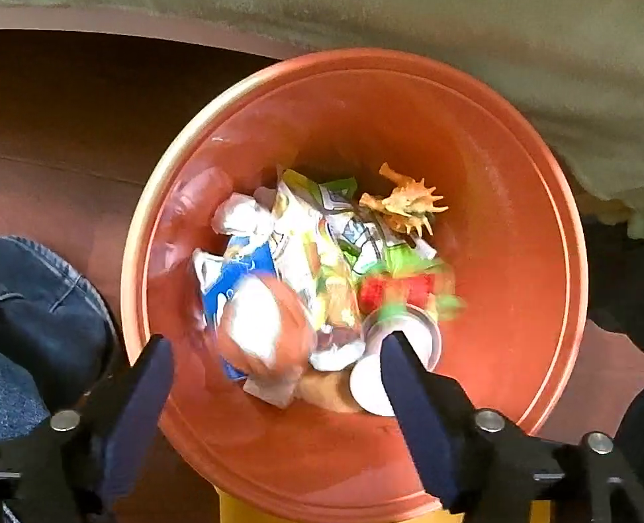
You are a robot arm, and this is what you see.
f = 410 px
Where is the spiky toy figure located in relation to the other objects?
It is in the bin, next to the colourful packets.
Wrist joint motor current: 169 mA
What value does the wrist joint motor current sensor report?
169 mA.
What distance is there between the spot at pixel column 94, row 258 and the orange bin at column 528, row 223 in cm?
38.5 cm.
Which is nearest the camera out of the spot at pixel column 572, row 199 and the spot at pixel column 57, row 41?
The spot at pixel column 572, row 199.
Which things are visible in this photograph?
A round bin holding assorted packets, a ball-like object, a spiky toy figure and a round container, along with two dark gripper fingers, some denim and a green cloth.
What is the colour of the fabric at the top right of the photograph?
Olive green.
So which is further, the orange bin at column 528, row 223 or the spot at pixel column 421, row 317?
The spot at pixel column 421, row 317.
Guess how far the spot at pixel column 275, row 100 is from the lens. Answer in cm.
17.8 cm.
